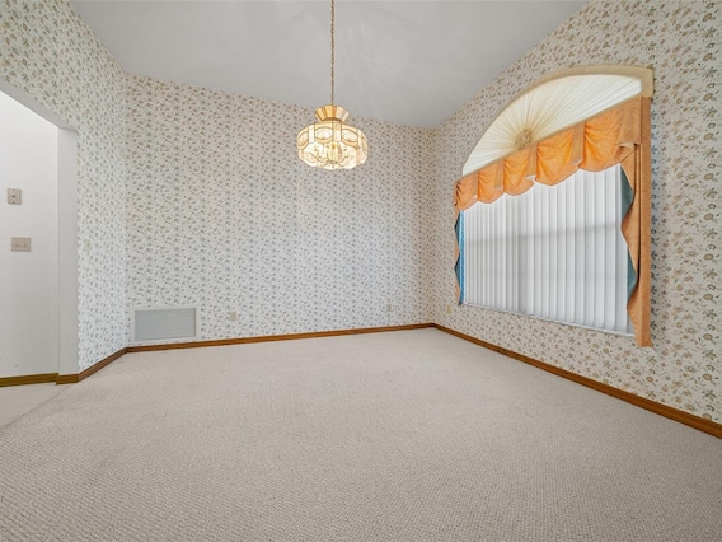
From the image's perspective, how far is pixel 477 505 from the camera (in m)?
1.18

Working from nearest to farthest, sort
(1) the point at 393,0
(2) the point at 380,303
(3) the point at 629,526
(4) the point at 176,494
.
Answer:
(3) the point at 629,526
(4) the point at 176,494
(1) the point at 393,0
(2) the point at 380,303

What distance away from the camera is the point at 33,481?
138 centimetres

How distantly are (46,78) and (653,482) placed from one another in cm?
416

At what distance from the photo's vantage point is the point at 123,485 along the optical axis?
134cm

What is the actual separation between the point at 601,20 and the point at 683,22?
0.58 metres

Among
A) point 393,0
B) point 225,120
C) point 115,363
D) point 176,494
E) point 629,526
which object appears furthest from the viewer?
point 225,120

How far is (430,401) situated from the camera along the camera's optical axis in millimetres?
2135

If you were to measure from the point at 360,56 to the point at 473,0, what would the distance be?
108 cm

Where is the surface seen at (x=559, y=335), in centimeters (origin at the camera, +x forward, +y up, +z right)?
(263, -54, 168)

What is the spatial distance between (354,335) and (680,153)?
3492mm

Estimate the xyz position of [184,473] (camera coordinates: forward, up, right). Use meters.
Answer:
(1.41, -0.88, -0.76)

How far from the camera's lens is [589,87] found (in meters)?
2.39

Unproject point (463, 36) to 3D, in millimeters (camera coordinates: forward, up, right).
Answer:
(2750, 2045, 902)

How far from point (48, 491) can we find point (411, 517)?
1.43 m

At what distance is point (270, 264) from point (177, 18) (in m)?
2.39

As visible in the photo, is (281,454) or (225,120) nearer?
(281,454)

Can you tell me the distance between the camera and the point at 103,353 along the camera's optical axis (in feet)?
9.96

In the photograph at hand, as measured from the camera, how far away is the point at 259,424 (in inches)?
73.1

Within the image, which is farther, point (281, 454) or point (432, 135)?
point (432, 135)

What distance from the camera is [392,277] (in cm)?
452

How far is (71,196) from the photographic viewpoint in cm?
264

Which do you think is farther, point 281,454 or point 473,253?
point 473,253
